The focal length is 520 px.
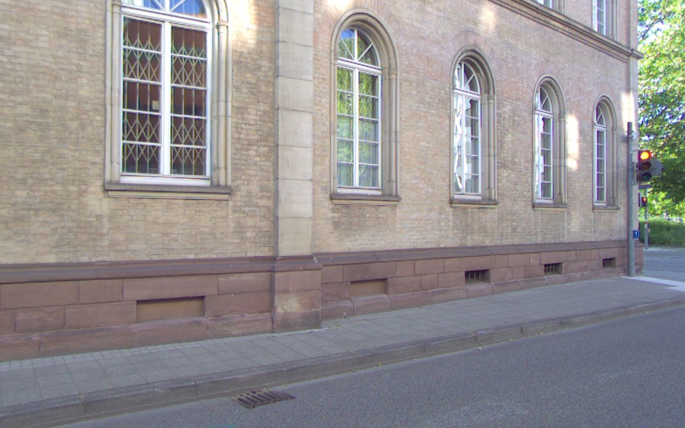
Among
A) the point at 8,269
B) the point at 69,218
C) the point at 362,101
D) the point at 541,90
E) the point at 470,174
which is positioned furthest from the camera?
the point at 541,90

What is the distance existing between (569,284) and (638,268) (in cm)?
582

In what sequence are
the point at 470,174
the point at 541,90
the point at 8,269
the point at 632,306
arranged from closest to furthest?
the point at 8,269, the point at 632,306, the point at 470,174, the point at 541,90

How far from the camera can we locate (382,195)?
8.69m

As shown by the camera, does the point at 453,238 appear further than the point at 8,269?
Yes

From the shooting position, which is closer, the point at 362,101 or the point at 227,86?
the point at 227,86

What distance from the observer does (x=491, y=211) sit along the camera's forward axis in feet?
36.1

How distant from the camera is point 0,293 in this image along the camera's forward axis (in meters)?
4.97

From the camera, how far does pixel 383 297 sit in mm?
8594

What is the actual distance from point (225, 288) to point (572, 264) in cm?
975

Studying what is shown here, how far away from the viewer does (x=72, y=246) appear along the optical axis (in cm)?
545

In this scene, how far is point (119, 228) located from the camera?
5.74 meters

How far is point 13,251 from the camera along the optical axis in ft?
16.7

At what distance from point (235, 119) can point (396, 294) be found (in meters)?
3.97

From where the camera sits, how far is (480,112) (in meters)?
11.0

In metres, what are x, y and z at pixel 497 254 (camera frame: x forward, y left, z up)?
(11.02, -3.08, -0.78)

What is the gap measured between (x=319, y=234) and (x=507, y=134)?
5584mm

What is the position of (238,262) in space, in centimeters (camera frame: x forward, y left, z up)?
(658, 133, -60)

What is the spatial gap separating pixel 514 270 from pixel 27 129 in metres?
9.54

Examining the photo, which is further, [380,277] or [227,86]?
[380,277]

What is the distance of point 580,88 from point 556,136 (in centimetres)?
180

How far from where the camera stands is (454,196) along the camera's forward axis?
10.0 metres

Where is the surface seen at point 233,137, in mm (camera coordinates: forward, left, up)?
(6580, 1405, 940)
